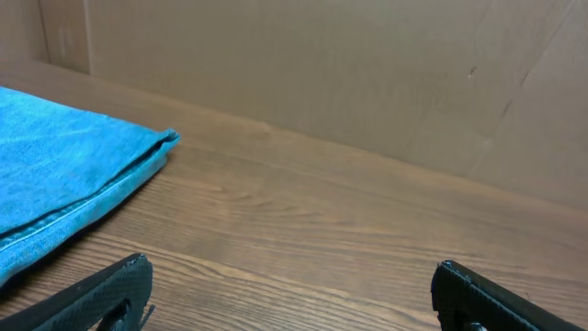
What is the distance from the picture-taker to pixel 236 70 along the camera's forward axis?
57.4cm

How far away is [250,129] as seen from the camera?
572 millimetres

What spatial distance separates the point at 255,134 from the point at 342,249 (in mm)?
287

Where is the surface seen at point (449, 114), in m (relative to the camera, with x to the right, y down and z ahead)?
(0.304, -0.103, 0.585)

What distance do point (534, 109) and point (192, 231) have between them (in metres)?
0.649

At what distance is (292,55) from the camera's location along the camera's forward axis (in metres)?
0.554

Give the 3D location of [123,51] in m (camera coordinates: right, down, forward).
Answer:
(-0.333, -0.222, 0.573)

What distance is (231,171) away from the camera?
17.25 inches

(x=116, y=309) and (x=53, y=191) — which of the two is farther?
(x=53, y=191)

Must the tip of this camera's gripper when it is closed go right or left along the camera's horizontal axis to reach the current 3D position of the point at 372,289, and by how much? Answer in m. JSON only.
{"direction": "right", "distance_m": 0.083}

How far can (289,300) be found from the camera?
28.1cm

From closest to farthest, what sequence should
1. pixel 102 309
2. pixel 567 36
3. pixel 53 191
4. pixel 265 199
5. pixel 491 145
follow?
1. pixel 102 309
2. pixel 53 191
3. pixel 265 199
4. pixel 567 36
5. pixel 491 145

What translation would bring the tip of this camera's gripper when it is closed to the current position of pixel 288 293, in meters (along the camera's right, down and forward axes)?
(-0.005, 0.088, 0.191)

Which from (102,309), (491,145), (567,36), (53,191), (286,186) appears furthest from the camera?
(491,145)

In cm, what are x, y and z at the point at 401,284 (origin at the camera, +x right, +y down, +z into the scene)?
(11.8, 13.2, 33.3)

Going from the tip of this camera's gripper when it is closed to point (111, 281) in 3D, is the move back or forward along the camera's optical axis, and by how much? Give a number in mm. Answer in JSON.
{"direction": "back", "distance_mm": 20}

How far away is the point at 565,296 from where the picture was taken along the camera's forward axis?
0.388 m

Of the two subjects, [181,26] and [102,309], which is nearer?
[102,309]

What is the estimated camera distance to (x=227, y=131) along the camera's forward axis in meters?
0.541

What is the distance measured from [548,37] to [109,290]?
2.292ft

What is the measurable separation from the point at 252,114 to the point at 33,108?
345mm

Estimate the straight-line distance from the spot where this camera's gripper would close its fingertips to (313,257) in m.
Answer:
0.250

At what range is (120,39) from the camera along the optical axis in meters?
0.562

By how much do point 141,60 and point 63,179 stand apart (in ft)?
1.208

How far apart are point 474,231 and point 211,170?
414 millimetres

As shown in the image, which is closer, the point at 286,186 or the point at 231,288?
the point at 231,288

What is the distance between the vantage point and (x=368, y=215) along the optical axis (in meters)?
0.432
